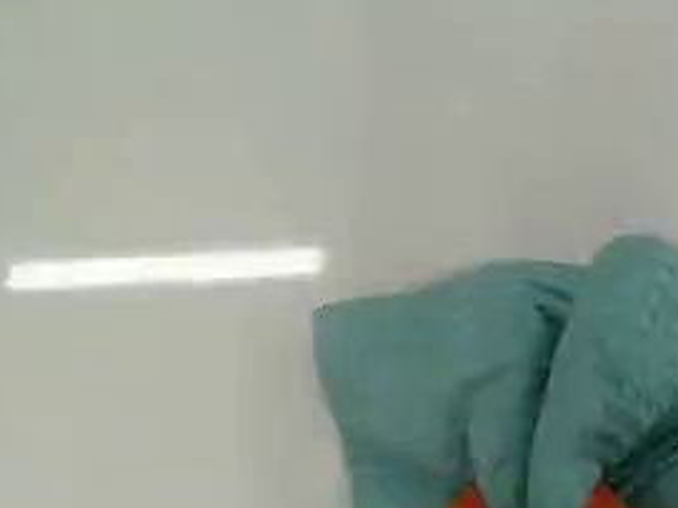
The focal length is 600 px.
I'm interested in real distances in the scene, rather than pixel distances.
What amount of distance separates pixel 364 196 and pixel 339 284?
36 mm

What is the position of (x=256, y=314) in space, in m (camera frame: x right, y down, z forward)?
(-0.030, 0.024, 0.251)

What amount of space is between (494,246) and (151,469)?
0.151 meters

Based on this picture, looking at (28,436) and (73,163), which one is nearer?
(28,436)

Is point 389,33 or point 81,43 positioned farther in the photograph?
point 81,43

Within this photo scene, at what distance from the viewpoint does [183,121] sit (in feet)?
0.965

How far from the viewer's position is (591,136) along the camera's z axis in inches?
9.00

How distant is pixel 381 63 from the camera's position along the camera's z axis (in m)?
0.272

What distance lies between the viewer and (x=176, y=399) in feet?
0.810

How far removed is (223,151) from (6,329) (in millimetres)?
110

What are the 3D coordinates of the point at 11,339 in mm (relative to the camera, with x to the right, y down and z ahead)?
(-123, 37, 281)

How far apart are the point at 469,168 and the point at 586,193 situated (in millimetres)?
47

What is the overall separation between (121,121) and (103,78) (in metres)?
0.023

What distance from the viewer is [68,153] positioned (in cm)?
30.8

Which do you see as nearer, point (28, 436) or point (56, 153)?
point (28, 436)

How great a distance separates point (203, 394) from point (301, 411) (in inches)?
1.51

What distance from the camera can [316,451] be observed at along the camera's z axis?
22.0cm

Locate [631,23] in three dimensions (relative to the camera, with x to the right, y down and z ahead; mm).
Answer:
(114, -93, 240)

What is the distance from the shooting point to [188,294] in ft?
0.865

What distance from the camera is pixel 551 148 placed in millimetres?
233

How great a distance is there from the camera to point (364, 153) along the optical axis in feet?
0.853
